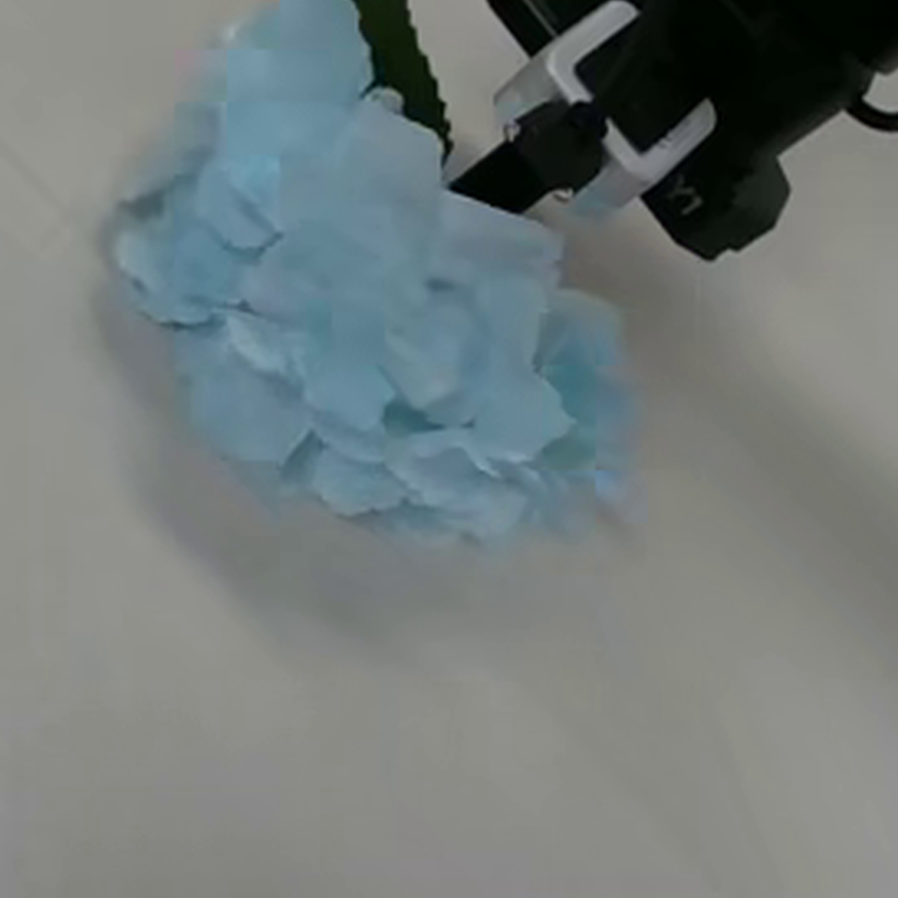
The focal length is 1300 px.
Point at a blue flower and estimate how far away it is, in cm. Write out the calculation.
Pixel: (320, 284)
Edges: (216, 446), (488, 208)
Span in pixels = sqrt((488 - 216)^2 + (446 - 208)^2) = 361 px
True span: about 10.0 cm
Distance = focal length * true span / span in pixels = 1300 * 10.0 / 361 = 36.0 cm
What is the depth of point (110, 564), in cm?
32.7
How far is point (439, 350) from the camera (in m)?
0.329
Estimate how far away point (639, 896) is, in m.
0.341
